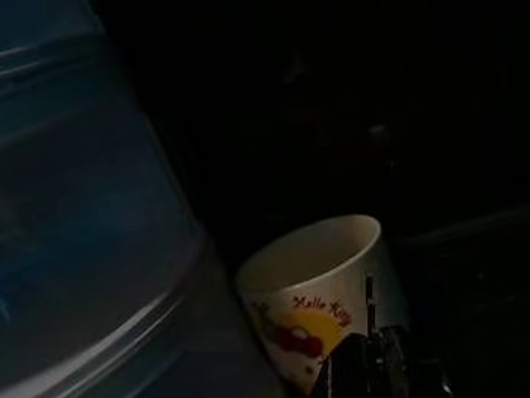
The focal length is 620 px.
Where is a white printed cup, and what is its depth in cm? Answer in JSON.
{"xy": [313, 284], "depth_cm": 31.4}
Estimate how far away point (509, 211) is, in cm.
37.8
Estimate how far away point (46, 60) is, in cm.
24.0
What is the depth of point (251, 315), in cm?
34.0
